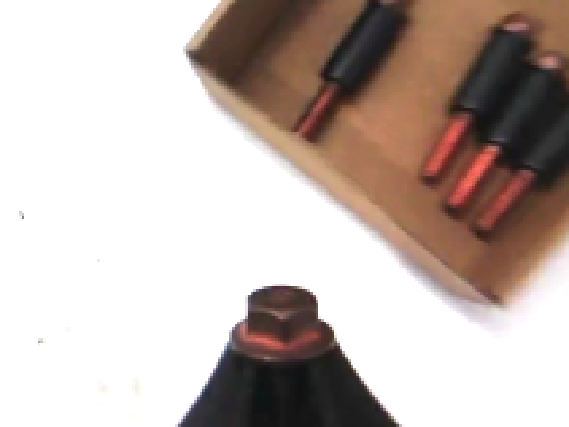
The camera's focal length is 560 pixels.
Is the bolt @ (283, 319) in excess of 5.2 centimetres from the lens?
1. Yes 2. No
1

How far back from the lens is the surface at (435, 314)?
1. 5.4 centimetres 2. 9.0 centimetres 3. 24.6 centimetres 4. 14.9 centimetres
3

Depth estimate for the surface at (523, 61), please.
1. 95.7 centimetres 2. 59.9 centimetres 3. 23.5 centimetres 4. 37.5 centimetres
3

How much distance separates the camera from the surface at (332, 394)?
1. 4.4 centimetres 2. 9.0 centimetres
2

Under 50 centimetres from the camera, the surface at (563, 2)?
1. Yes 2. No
1

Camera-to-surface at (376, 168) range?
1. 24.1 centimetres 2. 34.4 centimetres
1

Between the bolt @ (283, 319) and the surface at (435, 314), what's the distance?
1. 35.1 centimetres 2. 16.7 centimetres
2

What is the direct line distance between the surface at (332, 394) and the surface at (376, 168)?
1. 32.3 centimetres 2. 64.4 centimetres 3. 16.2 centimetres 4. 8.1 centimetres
3

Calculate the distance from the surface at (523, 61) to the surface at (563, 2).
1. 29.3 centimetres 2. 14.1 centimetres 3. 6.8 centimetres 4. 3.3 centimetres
4

